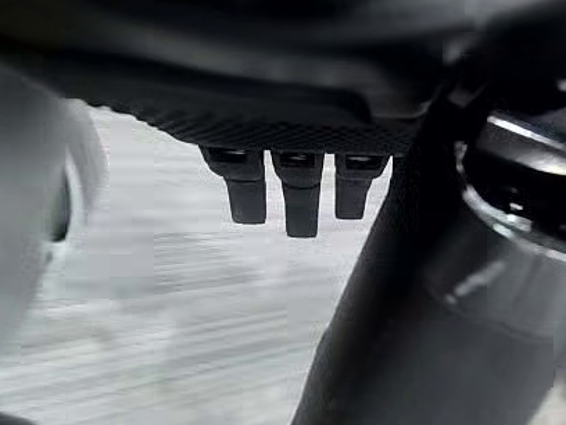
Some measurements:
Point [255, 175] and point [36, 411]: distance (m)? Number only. 0.552
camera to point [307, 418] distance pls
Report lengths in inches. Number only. 3.5
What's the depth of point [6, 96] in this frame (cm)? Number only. 10.2
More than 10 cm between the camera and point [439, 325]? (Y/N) N
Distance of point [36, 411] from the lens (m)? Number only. 0.541
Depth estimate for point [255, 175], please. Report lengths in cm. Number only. 13.2
